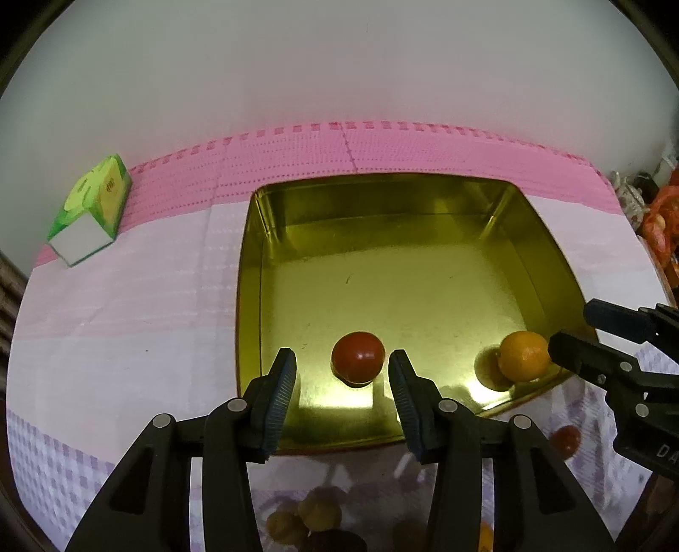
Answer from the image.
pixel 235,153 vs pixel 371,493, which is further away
pixel 235,153
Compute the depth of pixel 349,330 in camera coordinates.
approx. 176 mm
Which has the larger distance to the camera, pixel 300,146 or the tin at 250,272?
pixel 300,146
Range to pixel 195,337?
approx. 170 mm
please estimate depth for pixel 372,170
approx. 267 mm
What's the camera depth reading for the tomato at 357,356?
approx. 140 mm
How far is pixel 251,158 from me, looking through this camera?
approx. 282 mm
